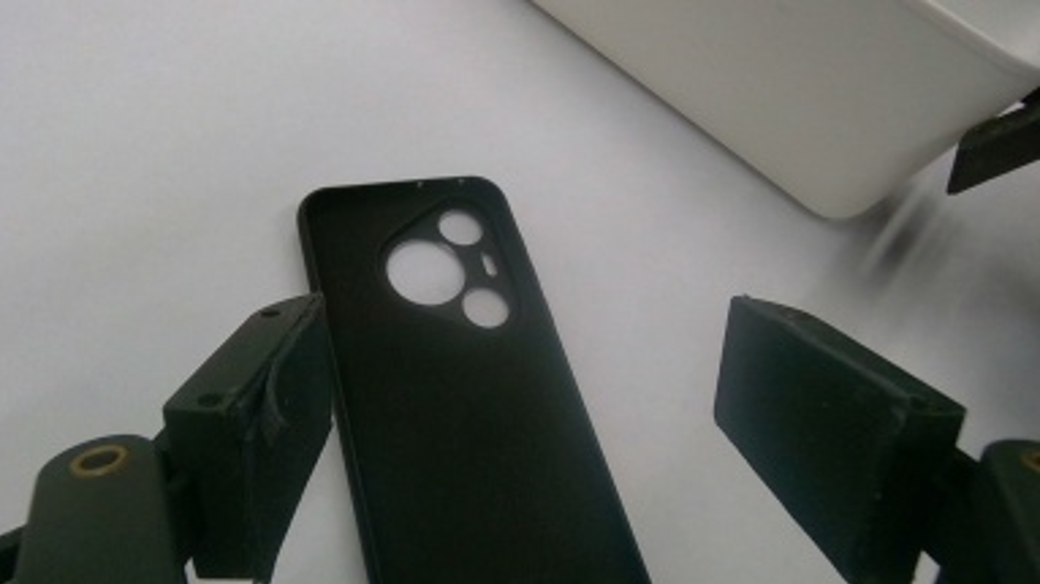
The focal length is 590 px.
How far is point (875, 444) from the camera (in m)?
0.072
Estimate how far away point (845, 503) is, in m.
0.077
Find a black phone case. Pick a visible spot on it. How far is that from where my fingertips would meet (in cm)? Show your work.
Where the fingertips would meet: at (517, 336), depth: about 11.2 cm
Black phone case: at (500, 555), depth: about 17.1 cm
Forward = object depth - fingertip depth = 17.1 - 11.2 = 5.9 cm
Right of the fingertips: about 0.1 cm
Down from the fingertips: about 6.5 cm
Straight-line distance = sqrt(forward^2 + right^2 + down^2) = sqrt(5.9^2 + 0.1^2 + 6.5^2) = 8.8 cm
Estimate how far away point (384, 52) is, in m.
0.272
